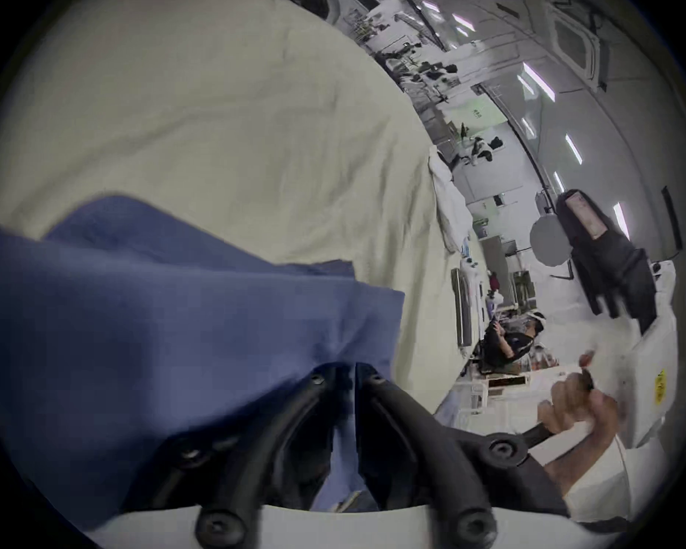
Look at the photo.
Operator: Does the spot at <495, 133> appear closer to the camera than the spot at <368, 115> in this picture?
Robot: No
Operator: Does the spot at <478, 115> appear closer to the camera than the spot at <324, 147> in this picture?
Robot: No
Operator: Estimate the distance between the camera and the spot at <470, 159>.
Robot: About 296 centimetres
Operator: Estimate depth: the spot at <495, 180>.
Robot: About 329 centimetres
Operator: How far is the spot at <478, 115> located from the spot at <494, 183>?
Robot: About 171 centimetres
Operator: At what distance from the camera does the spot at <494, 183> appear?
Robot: About 331 centimetres
